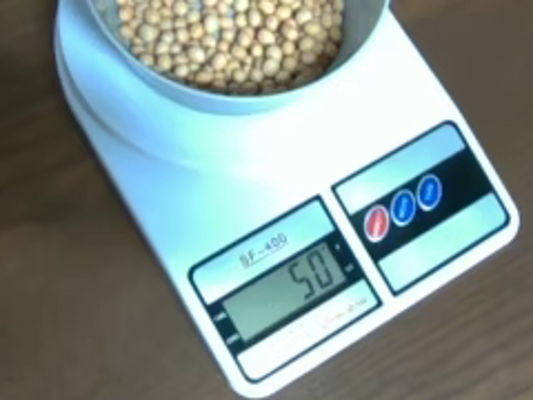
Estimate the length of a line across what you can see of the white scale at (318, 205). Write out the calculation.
True size: about 15.0 cm
Edge pixels: (128, 206), (408, 38)
Size in the image = sqrt((408 - 128)^2 + (206 - 38)^2) = 327 px
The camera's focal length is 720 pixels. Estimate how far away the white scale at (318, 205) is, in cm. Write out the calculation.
Distance from the camera = focal length * true size / size in the image = 720 * 15.0 / 327 = 33.0 cm
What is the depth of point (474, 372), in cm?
32.1
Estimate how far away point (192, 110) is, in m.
0.291
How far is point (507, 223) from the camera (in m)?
0.325
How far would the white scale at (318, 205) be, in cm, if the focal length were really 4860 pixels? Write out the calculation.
Distance from the camera = focal length * true size / size in the image = 4860 * 15.0 / 327 = 222.9 cm
